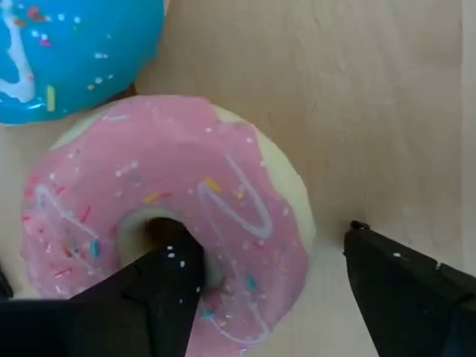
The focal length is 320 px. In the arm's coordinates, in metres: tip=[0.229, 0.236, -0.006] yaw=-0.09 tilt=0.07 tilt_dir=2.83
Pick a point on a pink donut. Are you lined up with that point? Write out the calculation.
Pink donut: at (221, 198)
Where the gripper would land: (273, 235)
Offset right in the picture: about -0.014 m
Offset up in the picture: about 0.023 m
Picture right, in the arm's axes = (cos(yaw), sin(yaw)) = (cos(-0.09), sin(-0.09)) = (0.996, -0.090)
Picture up, in the arm's axes = (-sin(yaw), cos(yaw)) = (0.090, 0.996)
Move = offset right * picture right + offset up * picture up = -0.014 * (0.996, -0.090) + 0.023 * (0.090, 0.996) = (-0.012, 0.024) m
Target = tip + move = (0.229, 0.236) + (-0.012, 0.024) = (0.217, 0.260) m
Length of the move = sqrt((-0.012)^2 + 0.024^2) = 0.027 m
Lined up (within 0.02 m)? 0.027 >= 0.02, so no
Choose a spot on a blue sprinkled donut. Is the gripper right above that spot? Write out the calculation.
Blue sprinkled donut: at (34, 50)
Where the gripper would land: (273, 235)
Offset right in the picture: about -0.053 m
Offset up in the picture: about 0.057 m
Picture right, in the arm's axes = (cos(yaw), sin(yaw)) = (cos(-0.09), sin(-0.09)) = (0.996, -0.090)
Picture up, in the arm's axes = (-sin(yaw), cos(yaw)) = (0.090, 0.996)
Move = offset right * picture right + offset up * picture up = -0.053 * (0.996, -0.090) + 0.057 * (0.090, 0.996) = (-0.048, 0.062) m
Target = tip + move = (0.229, 0.236) + (-0.048, 0.062) = (0.181, 0.298) m
Length of the move = sqrt((-0.048)^2 + 0.062^2) = 0.078 m
Lined up (within 0.02 m)? 0.078 >= 0.02, so no
